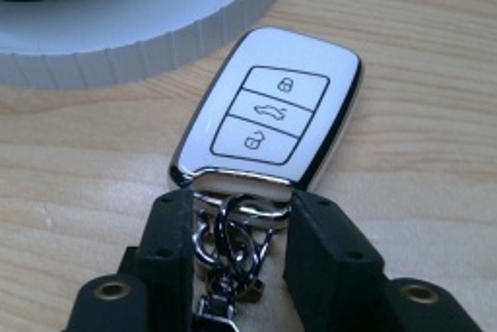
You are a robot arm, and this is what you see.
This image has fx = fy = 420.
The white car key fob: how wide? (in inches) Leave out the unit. 1.4
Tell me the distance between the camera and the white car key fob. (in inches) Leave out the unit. 4.4
